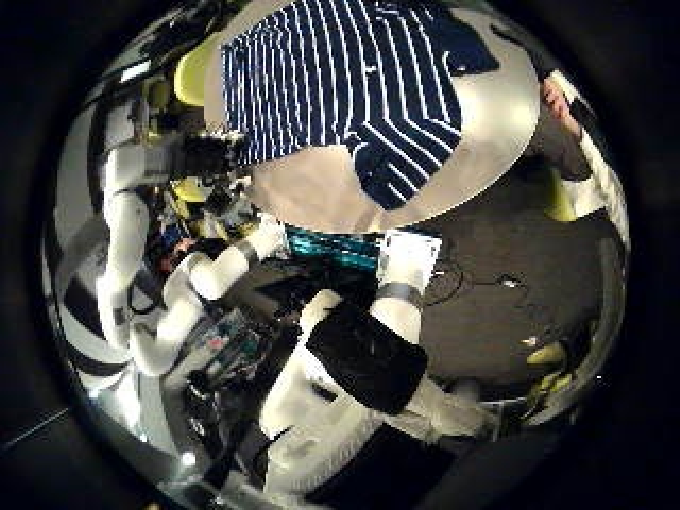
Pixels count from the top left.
closest to cam between pixel 332,158 and pixel 194,270?
Answer:
pixel 332,158
Along the optical axis, what's the offset from pixel 400,177 to pixel 360,202, in cm?
Answer:
6
Between pixel 300,128 and pixel 279,151, what's closest to the camera?
Answer:
pixel 300,128
Pixel 300,134 is how far from the camera, in cm?
Answer:
28
What is the Euclidean distance between pixel 400,177 and pixel 332,158, in cm?
Answer:
13
What's the length of the vector from pixel 194,270 to pixel 360,202, in cm?
Answer:
45
